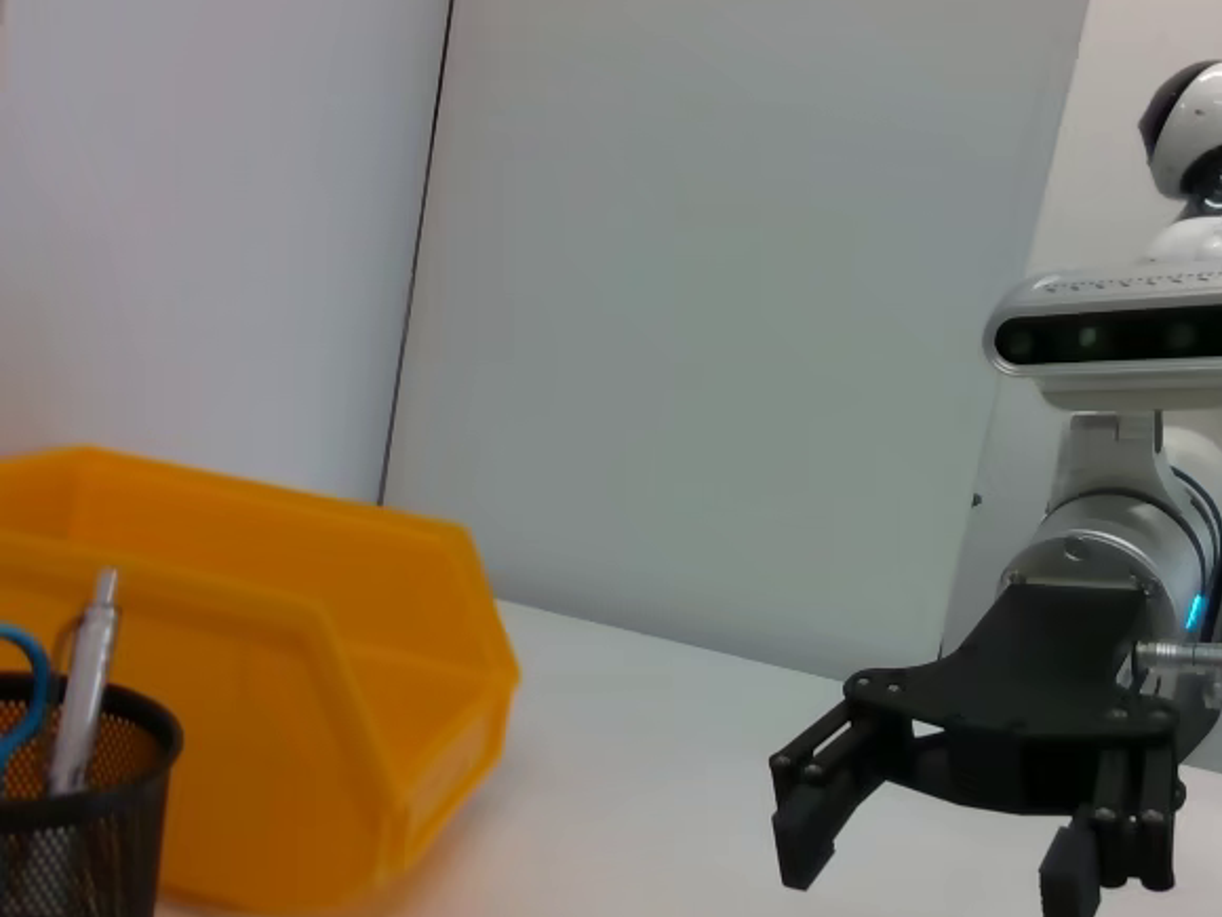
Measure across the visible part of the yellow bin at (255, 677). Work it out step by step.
True size ≈ 17.2 cm
Opposite edges: (189, 901), (277, 487)
Size in pixels = √((277 − 189)² + (901 − 487)²) = 423 px
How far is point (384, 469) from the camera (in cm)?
88.4
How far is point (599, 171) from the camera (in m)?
0.820
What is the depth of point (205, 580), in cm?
41.6
